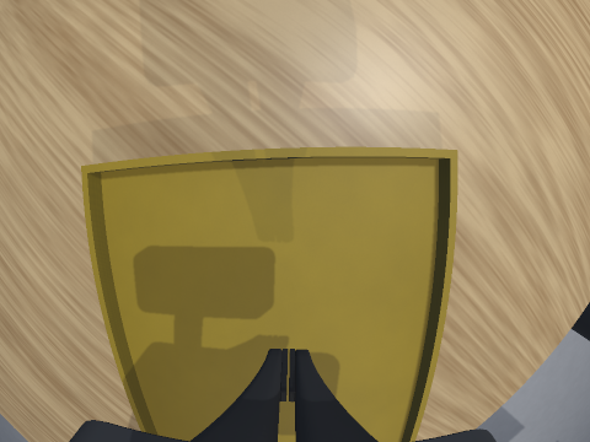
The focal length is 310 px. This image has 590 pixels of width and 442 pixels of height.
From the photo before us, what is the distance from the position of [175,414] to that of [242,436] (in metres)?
0.156

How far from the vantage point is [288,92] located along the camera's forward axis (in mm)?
148

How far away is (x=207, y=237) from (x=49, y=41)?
18.4 cm

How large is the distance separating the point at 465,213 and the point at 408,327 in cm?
7.4

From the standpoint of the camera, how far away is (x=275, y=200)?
154 millimetres

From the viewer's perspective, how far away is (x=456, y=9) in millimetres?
138

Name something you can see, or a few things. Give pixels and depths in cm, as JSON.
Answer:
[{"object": "tray", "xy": [274, 278], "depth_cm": 16.1}]

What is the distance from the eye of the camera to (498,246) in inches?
6.36

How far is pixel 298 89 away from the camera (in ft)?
0.485

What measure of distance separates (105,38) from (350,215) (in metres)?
0.183

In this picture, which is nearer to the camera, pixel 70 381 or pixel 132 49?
pixel 132 49

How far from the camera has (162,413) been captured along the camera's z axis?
17.9cm

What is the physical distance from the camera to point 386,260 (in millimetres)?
159

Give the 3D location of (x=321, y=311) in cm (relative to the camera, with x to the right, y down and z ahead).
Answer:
(1.5, 5.0, 16.4)

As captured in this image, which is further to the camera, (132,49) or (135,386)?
(135,386)

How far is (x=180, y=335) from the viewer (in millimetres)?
167

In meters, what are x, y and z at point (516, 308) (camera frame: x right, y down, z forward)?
(0.155, 0.061, 0.169)
